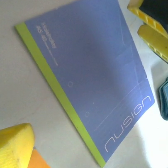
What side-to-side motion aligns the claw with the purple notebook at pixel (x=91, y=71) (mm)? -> left: 13
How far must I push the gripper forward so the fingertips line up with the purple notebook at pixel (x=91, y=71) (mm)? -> 125
